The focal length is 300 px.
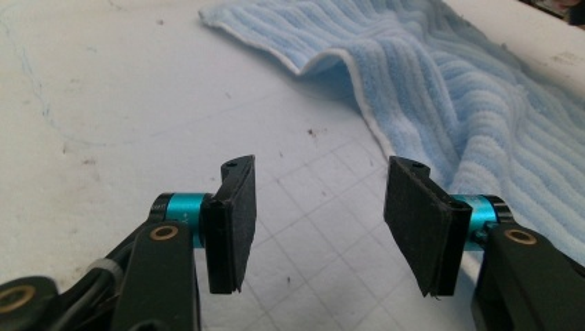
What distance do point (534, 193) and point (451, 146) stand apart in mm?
55

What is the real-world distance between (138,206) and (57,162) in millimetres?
46

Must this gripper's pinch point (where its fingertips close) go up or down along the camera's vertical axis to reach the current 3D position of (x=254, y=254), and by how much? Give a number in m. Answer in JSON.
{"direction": "down", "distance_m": 0.029}

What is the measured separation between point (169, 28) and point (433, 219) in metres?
0.232

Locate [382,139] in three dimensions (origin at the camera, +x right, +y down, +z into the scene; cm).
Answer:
(5.6, -1.6, 18.5)

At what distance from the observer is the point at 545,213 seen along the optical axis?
6.75 inches

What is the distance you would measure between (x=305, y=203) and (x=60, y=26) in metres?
0.209

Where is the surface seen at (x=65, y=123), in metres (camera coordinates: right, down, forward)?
(-0.115, -0.021, 0.150)

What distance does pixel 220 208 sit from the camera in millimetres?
70

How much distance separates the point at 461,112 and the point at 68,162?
0.228 meters

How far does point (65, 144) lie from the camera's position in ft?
0.467

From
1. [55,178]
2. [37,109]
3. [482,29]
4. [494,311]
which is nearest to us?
[494,311]

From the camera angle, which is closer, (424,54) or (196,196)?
(196,196)

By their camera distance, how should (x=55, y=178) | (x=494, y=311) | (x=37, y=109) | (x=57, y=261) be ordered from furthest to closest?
(x=37, y=109) > (x=55, y=178) > (x=57, y=261) > (x=494, y=311)

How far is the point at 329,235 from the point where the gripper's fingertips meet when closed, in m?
0.034

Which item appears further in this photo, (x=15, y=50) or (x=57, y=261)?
(x=15, y=50)

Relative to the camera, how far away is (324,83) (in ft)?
0.710

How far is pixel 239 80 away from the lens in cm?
20.0

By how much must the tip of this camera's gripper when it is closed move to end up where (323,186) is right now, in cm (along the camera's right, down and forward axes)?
(0.6, 0.3, 4.0)

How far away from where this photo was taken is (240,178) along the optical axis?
0.277 ft

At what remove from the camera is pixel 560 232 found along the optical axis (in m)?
0.164

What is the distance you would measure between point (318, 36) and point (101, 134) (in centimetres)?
18.9

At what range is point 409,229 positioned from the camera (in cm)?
8.7

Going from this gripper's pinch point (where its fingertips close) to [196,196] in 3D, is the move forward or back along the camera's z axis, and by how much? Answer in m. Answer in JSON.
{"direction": "back", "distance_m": 0.035}

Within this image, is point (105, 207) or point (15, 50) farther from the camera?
point (15, 50)

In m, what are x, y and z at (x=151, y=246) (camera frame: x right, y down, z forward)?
(-0.029, 0.017, 0.061)

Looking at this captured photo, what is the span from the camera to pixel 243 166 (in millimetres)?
91
